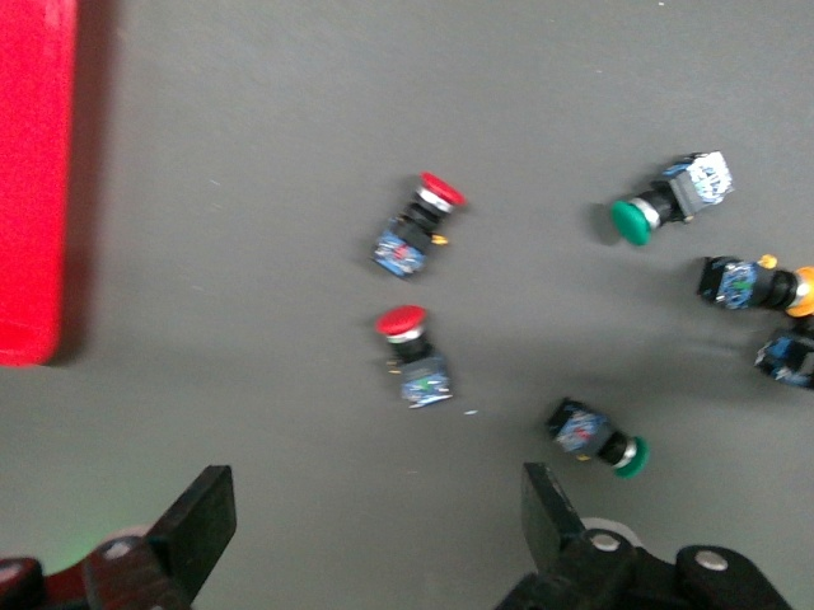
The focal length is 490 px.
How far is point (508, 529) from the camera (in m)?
0.467
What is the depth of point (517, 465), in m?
0.448
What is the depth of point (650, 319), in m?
0.408
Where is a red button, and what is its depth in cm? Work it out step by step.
Position in the image: (400, 320)
Edge pixels: (375, 328), (425, 312)
Size in the image = sqrt((425 - 375)^2 + (328 - 312)^2) = 52 px
Real size: about 4.1 cm
Depth = focal length * real size / size in the image = 490 * 4.1 / 52 = 38.6 cm
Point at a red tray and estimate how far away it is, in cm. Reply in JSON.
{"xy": [38, 28], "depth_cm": 34.5}
